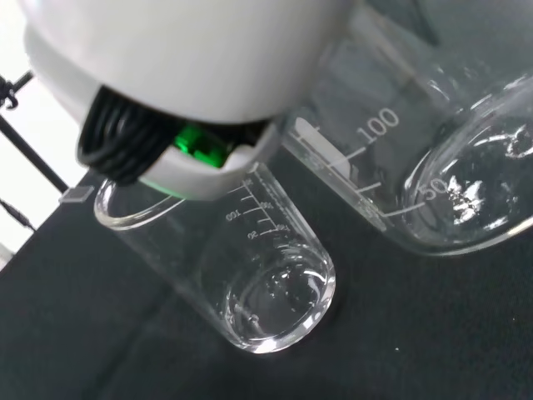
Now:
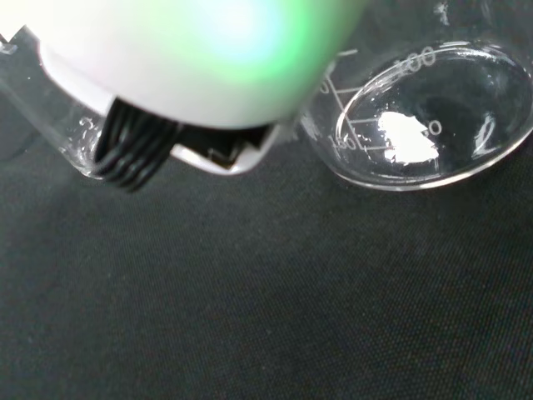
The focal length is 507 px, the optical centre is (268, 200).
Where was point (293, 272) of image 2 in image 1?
out of view
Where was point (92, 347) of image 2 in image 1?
out of view
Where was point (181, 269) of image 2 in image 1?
out of view
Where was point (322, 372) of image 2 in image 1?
out of view
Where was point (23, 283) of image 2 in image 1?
out of view
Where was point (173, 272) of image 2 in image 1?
out of view
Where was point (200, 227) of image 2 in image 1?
out of view
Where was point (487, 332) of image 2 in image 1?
out of view
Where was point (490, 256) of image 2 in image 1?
out of view
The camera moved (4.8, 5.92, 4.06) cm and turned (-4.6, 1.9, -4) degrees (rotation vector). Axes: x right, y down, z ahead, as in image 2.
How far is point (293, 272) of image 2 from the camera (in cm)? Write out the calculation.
Same point in image 1: out of view, so can't triangulate
Depth ≈ 12.6 cm
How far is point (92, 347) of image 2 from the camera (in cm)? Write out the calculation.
Same point in image 1: out of view, so can't triangulate
Depth ≈ 14.0 cm
